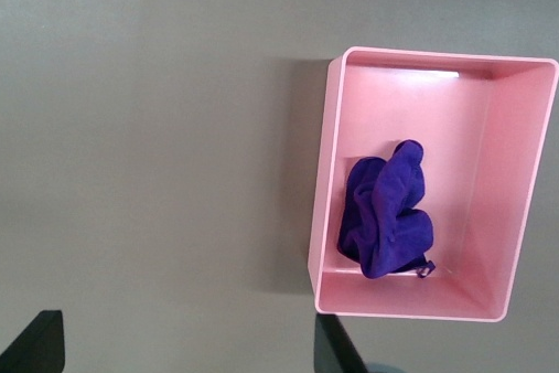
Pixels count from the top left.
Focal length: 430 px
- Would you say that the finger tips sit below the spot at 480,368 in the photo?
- no
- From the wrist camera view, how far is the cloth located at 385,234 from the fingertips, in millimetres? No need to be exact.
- ~423 mm
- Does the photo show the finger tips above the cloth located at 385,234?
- no
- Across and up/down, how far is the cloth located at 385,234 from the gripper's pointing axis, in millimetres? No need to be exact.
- 217 mm right, 66 mm down
